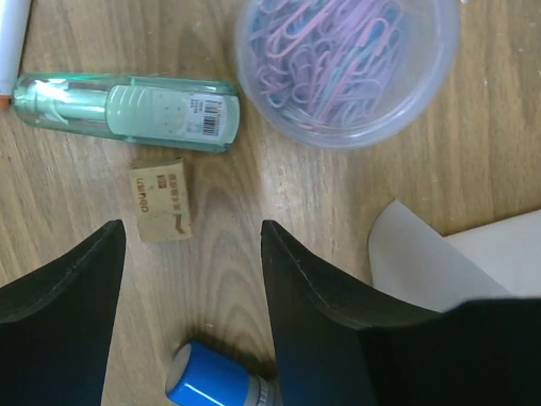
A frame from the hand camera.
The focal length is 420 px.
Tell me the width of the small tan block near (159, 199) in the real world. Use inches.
0.9
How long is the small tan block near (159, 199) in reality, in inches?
1.2
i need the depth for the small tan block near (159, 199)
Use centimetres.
16.7
